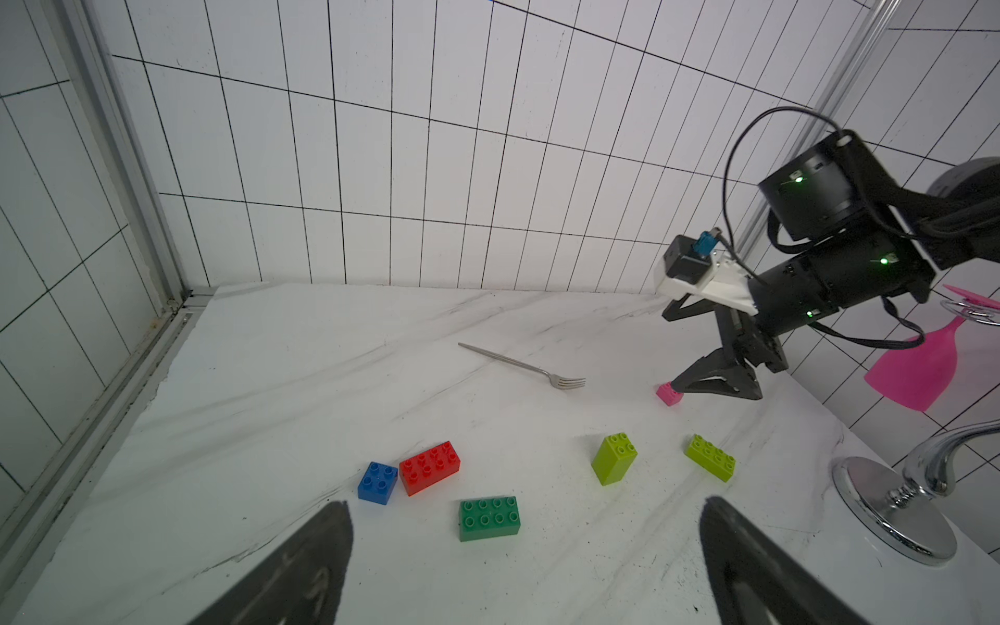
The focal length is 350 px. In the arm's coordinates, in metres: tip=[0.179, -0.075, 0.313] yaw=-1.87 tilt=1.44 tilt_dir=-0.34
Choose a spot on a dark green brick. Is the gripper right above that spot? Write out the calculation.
Dark green brick: pixel (489, 517)
Where the gripper would land: below the image
Error right in the image: about 0.040 m
Error up in the image: about 0.140 m
Image right, in the arm's axes = (cos(yaw), sin(yaw)) = (cos(-1.87), sin(-1.87)) = (-0.295, -0.956)
Image up, in the arm's axes = (-sin(yaw), cos(yaw)) = (0.956, -0.295)
Move = error right * image right + error up * image up = 0.040 * (-0.295, -0.956) + 0.140 * (0.956, -0.295) = (0.122, -0.080) m
Goal = tip + move = (0.179, -0.075) + (0.122, -0.080) = (0.301, -0.155) m
Length of the move = sqrt(0.122^2 + (-0.080)^2) = 0.146 m
Lined up (within 0.02 m)? 0.146 >= 0.02, so no
